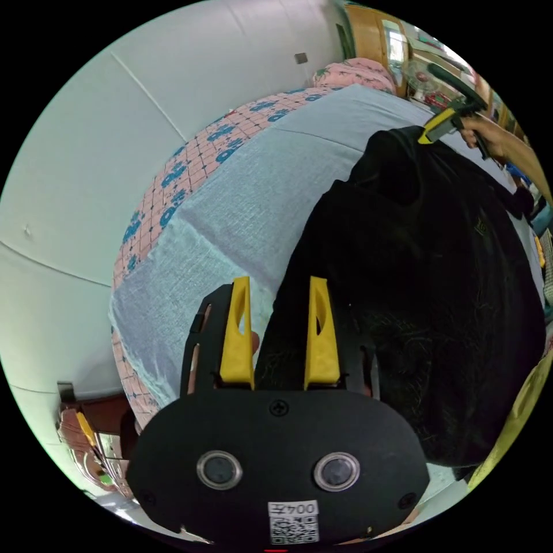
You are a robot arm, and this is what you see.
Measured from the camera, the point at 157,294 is 275 millimetres away.
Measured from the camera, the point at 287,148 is 302 millimetres away.
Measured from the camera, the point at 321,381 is 61 millimetres away.
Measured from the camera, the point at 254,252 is 246 millimetres away.
